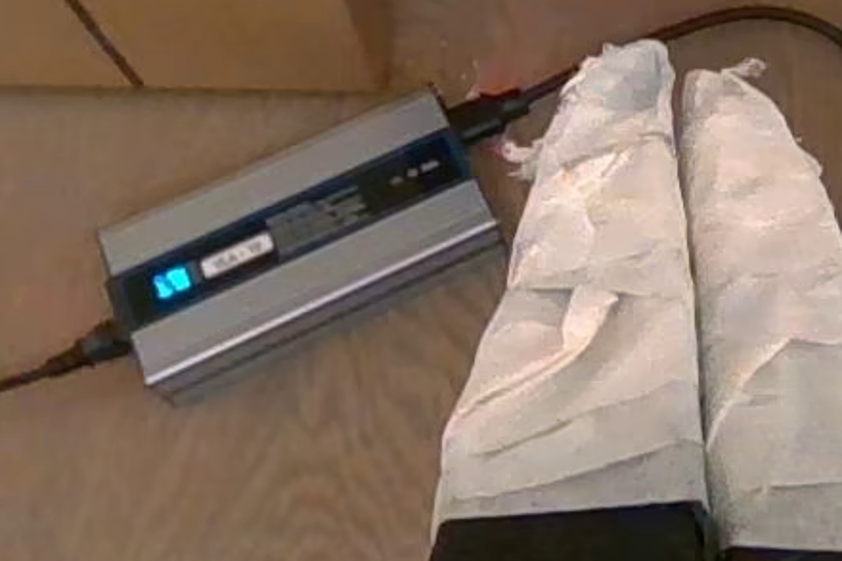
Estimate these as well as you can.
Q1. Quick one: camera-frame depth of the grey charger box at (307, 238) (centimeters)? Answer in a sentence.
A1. In camera coordinates, the grey charger box at (307, 238) has a depth of 74.9 cm.

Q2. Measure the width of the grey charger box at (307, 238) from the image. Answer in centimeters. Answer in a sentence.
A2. The estimated width of the grey charger box at (307, 238) is 10.9 cm.

